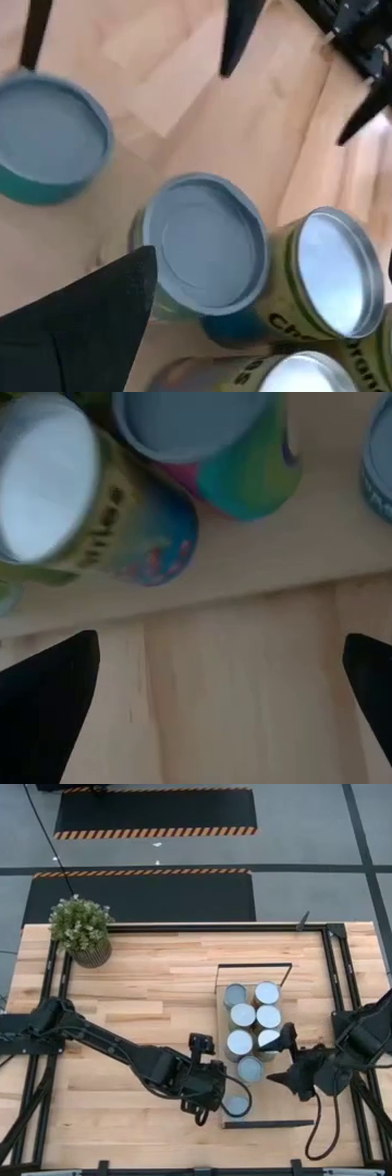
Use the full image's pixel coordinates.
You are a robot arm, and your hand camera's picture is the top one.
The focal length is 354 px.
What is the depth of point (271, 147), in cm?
40.8
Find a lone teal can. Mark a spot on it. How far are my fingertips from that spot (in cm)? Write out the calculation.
Where the fingertips would meet: at (280, 259), depth ≈ 10.9 cm
Lone teal can: at (43, 137), depth ≈ 18.6 cm
Forward = object depth - fingertip depth = 18.6 - 10.9 = 7.7 cm
Right of the fingertips ≈ -11.8 cm
Down from the fingertips ≈ -5.1 cm
Straight-line distance = √(forward² + right² + down²) = √(7.7² + (-11.8)² + (-5.1)²) = 15.0 cm
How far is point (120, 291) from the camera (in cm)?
8.2
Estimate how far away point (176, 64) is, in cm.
36.3
